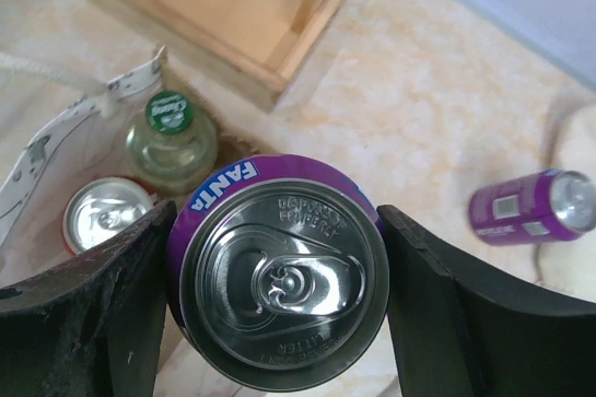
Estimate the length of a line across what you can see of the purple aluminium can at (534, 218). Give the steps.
Actual size ~ 6.1 cm
Edges: (531, 175), (537, 242)
Apparent size = sqrt((537 - 531)**2 + (242 - 175)**2) = 67 px
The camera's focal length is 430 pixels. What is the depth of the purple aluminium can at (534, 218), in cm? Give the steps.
Depth = focal length * actual size / apparent size = 430 * 6.1 / 67 = 39.1 cm
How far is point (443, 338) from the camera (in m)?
0.077
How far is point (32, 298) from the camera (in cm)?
7.0
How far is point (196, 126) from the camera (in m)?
0.270
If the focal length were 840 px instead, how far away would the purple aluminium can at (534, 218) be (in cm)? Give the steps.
Depth = focal length * actual size / apparent size = 840 * 6.1 / 67 = 76.5 cm
